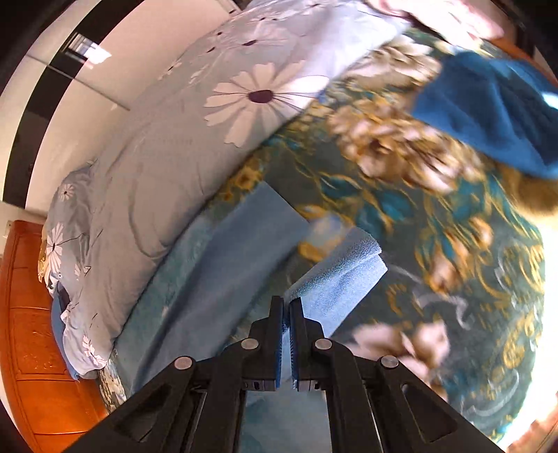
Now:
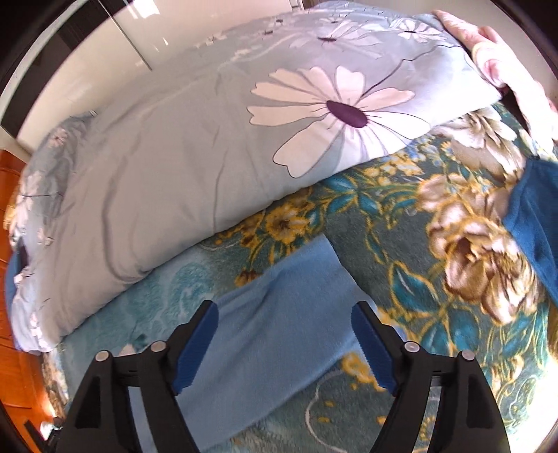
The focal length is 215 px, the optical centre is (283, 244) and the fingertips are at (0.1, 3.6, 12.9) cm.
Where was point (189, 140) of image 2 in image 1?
[173, 150]
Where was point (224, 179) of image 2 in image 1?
[201, 164]
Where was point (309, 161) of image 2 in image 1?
[245, 134]
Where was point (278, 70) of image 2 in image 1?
[218, 84]
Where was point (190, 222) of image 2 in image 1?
[189, 198]
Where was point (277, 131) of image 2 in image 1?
[224, 125]
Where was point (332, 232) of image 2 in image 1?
[274, 171]
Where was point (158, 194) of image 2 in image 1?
[164, 188]
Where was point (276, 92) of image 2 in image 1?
[219, 100]
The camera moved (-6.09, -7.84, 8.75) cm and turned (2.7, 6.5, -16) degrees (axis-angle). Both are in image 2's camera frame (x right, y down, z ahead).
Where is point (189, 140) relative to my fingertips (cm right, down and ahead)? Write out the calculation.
Match in image 1: (173, 150)
Lens distortion: too large to triangulate
Depth ≈ 21.2 cm
Right of the camera ≈ -10.9 cm
Down from the camera ≈ -12.2 cm
From the fingertips = (right, down, depth) - fingertips = (-10.9, -12.2, 21.2) - (0.1, 3.6, 12.9) = (-11.0, -15.8, 8.3) cm
Between the fingers? no
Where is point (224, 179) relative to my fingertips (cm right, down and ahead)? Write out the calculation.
Match in image 1: (201, 164)
Lens distortion: too large to triangulate
Depth ≈ 20.2 cm
Right of the camera ≈ -5.9 cm
Down from the camera ≈ -6.5 cm
From the fingertips = (right, down, depth) - fingertips = (-5.9, -6.5, 20.2) - (0.1, 3.6, 12.9) = (-6.0, -10.1, 7.3) cm
Between the fingers? no
